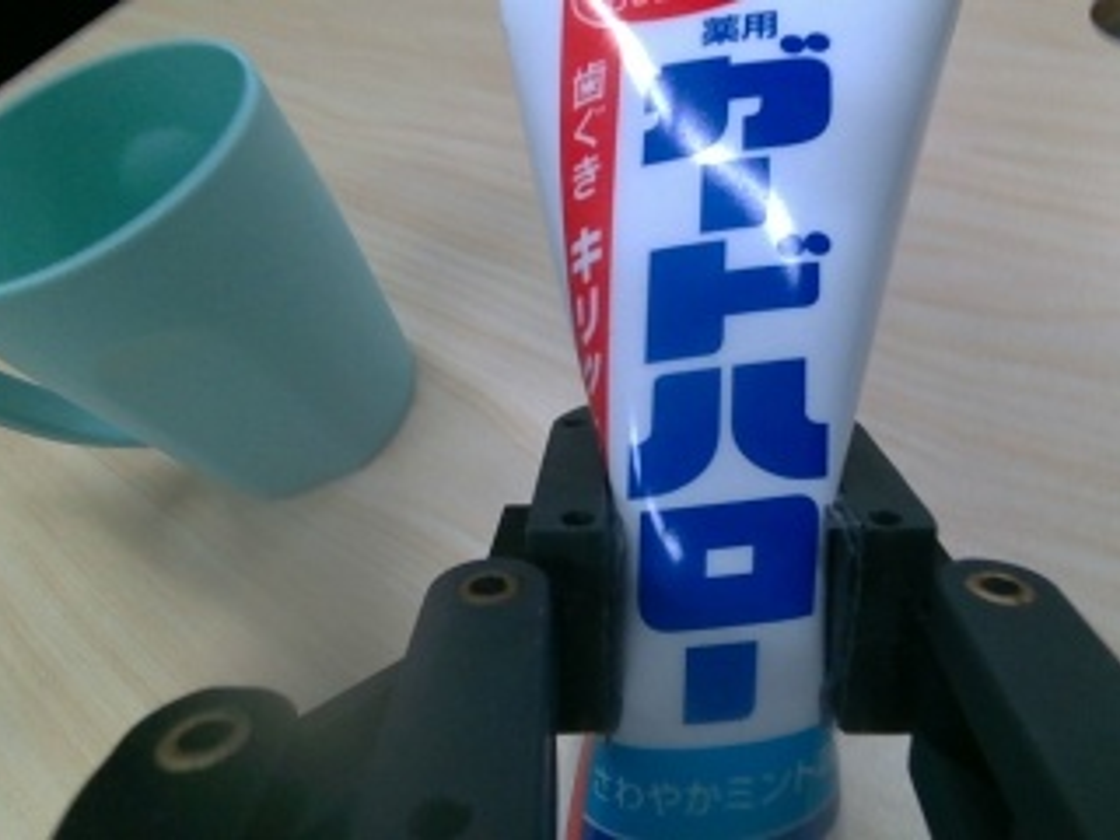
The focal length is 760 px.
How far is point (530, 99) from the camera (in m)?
0.08
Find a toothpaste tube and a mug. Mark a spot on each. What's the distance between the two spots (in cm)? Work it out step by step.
Toothpaste tube: at (726, 113), depth ≈ 7.6 cm
Mug: at (124, 239), depth ≈ 14.3 cm
Offset across the image ≈ 10.6 cm
Depth offset = 14.3 - 7.6 = 6.7 cm
Straight-line distance = √(offset across the image² + depth offset²) = √(10.6² + 6.7²) = 12.5 cm
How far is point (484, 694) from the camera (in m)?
0.06
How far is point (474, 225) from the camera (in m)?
0.28
